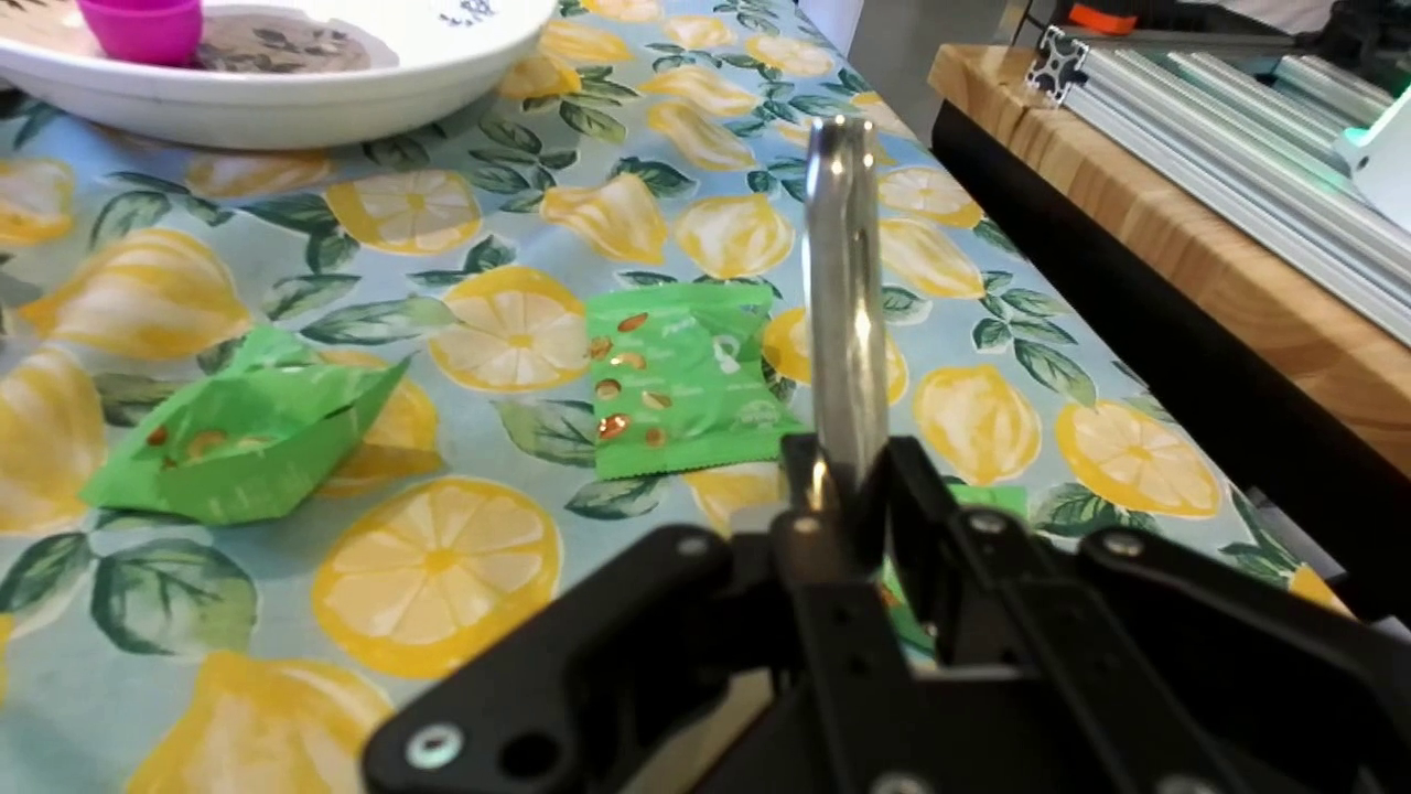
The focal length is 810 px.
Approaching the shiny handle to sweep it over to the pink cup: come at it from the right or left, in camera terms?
Right
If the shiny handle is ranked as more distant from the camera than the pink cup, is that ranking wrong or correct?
Wrong
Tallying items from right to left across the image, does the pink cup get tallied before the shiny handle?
No
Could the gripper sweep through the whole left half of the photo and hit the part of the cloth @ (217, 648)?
Yes
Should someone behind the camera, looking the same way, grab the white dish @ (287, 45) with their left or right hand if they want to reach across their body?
Right
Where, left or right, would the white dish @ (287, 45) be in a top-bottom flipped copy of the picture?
Left
